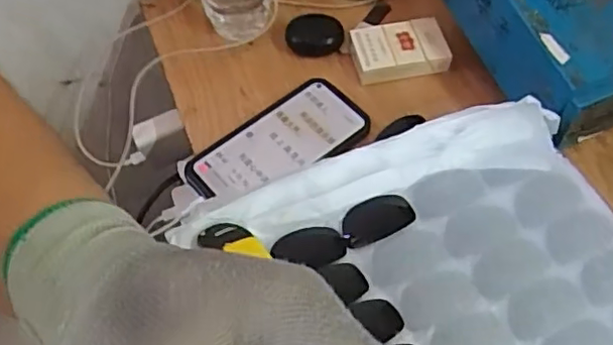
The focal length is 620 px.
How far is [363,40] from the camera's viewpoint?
0.616 m

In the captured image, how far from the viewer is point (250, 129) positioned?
0.571 meters

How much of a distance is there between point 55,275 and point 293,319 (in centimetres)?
8.1

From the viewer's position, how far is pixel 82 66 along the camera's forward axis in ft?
2.457

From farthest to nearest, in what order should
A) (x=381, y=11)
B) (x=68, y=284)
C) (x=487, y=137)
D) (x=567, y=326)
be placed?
1. (x=381, y=11)
2. (x=487, y=137)
3. (x=567, y=326)
4. (x=68, y=284)

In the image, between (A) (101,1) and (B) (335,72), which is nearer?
(B) (335,72)

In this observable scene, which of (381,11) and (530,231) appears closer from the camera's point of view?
(530,231)

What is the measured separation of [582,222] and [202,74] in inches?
14.77

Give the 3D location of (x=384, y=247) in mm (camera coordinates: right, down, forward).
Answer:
(55, 53, 436)

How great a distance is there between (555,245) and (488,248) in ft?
0.158

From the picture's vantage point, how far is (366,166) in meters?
0.450

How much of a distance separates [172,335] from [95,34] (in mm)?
623

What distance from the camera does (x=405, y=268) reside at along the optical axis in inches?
16.90

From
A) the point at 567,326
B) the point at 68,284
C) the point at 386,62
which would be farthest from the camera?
the point at 386,62

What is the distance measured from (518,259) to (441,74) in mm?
235

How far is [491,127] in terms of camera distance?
1.554 ft

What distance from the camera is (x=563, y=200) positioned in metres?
0.461

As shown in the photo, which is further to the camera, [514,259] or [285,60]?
[285,60]

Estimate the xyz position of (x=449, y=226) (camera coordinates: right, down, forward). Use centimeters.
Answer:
(10.3, 3.9, 45.0)

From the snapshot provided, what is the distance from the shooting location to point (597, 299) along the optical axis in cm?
42.0

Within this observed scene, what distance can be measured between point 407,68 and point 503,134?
0.160 m

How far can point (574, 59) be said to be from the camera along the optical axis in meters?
0.492

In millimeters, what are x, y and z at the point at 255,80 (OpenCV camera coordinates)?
(-51, -93, 626)
